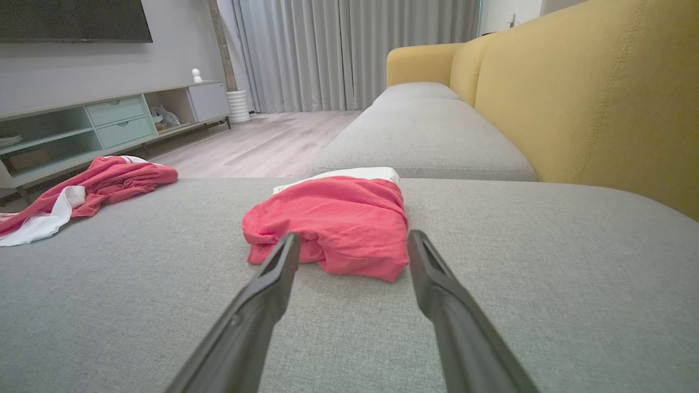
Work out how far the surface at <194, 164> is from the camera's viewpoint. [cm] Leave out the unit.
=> 195
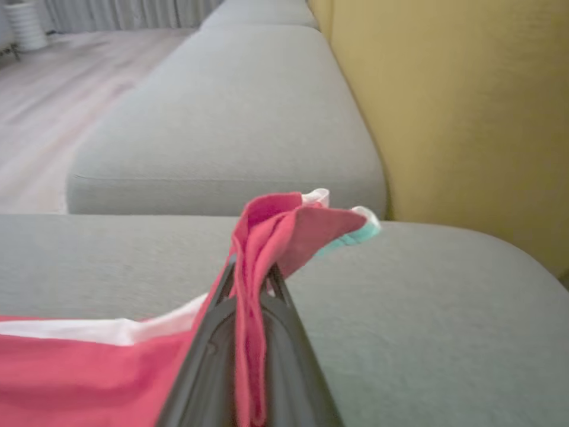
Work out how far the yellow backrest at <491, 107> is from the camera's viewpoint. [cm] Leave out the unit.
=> 35
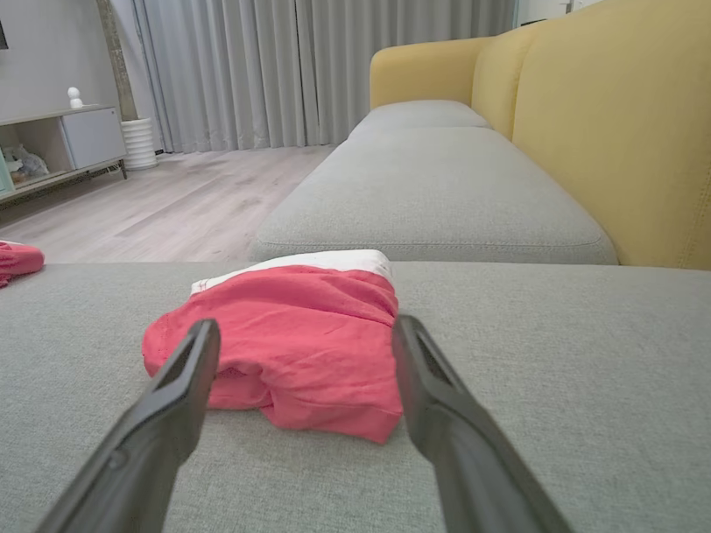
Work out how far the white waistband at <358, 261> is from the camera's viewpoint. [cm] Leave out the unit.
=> 34
